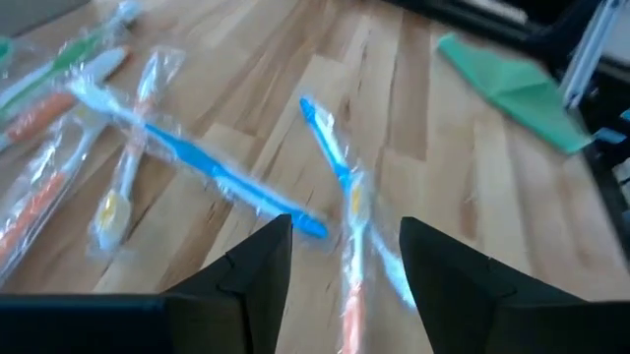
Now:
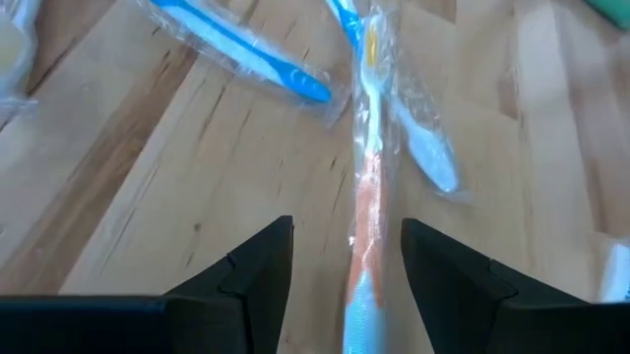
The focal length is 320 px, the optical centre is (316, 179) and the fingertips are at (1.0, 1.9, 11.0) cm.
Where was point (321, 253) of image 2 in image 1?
out of view
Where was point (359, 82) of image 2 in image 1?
[348, 222]
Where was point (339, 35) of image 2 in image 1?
[334, 182]
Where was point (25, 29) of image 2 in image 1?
[127, 197]
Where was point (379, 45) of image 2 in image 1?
[362, 197]
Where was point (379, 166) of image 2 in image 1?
[361, 292]
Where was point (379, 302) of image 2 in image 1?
out of view
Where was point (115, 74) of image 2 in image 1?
[178, 222]
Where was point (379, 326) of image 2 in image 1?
out of view
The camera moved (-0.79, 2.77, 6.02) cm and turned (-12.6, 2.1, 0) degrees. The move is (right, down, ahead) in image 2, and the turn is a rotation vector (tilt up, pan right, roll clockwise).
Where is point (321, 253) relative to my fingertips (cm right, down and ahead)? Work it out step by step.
Same point in image 1: out of view, so can't triangulate
Depth by eye: about 12.4 cm
Right of the camera = (x - centre x) * depth / focal length = (321 - 316) * 12.4 / 320 = 0.2 cm
Down from the camera = (y - centre y) * depth / focal length = (253 - 179) * 12.4 / 320 = 2.9 cm
Offset = (right, down, depth) - fingertips = (0.2, 2.9, 12.4) - (1.0, 1.9, 11.0) = (-0.8, 1.0, 1.4) cm
Would the fingertips close on that exact spot? maybe
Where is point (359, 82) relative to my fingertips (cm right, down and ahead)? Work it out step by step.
Same point in image 1: (348, 222)
Lens distortion: small
With the camera's turn undone = (348, 222) rotated by (12.6, -2.1, 0) degrees = (336, 151)
Disparity in y = 151 - 82 = 69 px
Pixels from centre = 151 - 179 = -28 px
Depth = (focal length * move down - pixels from centre * move ahead) / disparity = (320 * 2.77 - (-28) * 6.02) / 69 = (886.4 - (-168.56)) / 69 = 1054.96 / 69 = 15.3 cm
Right of the camera = (x - centre x) * depth / focal length = (359 - 316) * 15.3 / 320 = 2.1 cm
Down from the camera = (y - centre y) * depth / focal length = (82 - 179) * 15.3 / 320 = -4.6 cm
Offset = (right, down, depth) - fingertips = (2.1, -4.6, 15.3) - (1.0, 1.9, 11.0) = (1.1, -6.5, 4.3) cm
Would the fingertips close on that exact spot? no
